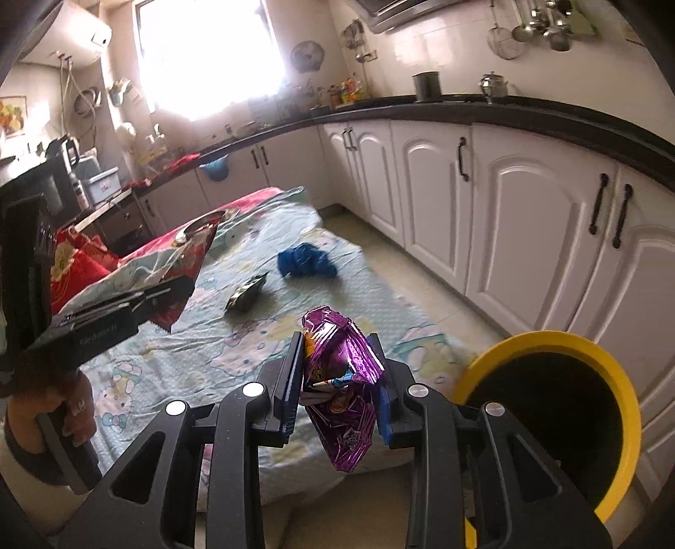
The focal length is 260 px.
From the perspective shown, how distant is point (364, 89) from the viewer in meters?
1.53

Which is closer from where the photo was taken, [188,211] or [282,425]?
[282,425]

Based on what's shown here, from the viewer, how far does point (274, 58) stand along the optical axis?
1.51 metres

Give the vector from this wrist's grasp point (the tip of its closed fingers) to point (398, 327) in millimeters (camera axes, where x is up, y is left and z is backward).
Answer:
(-14, -62, -122)

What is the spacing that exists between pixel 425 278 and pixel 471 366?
925 mm

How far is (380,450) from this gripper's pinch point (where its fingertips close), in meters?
0.12

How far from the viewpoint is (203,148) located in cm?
171.2

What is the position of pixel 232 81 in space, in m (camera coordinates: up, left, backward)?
(1.574, 0.826, -1.520)

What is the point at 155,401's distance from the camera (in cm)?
22.0

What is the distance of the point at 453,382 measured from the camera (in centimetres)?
20.6

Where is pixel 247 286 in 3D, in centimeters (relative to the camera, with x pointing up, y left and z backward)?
(-1.2, 11.7, -33.2)

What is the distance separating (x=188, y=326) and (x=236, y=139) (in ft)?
6.14

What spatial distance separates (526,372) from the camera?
0.823 ft

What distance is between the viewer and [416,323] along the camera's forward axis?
25.7 cm

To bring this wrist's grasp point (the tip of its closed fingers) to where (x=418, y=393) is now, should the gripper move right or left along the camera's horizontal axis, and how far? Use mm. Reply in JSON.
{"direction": "right", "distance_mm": 26}

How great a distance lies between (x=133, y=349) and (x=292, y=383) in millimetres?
368

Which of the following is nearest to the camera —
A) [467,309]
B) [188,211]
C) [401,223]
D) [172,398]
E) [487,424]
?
[487,424]

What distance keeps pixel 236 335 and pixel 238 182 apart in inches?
56.81

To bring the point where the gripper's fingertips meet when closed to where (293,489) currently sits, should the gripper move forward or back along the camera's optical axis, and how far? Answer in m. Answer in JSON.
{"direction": "forward", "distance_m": 0.030}

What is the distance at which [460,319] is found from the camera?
2.957 ft

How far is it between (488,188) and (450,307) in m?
0.53

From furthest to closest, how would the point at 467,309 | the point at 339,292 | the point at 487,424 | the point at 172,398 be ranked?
the point at 467,309 → the point at 339,292 → the point at 172,398 → the point at 487,424

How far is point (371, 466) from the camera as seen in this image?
0.19m

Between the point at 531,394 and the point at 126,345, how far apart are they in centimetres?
61.9

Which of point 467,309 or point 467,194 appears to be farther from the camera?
point 467,309

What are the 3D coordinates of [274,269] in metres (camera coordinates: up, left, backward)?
(0.013, 0.092, -0.383)

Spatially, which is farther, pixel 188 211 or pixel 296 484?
pixel 188 211
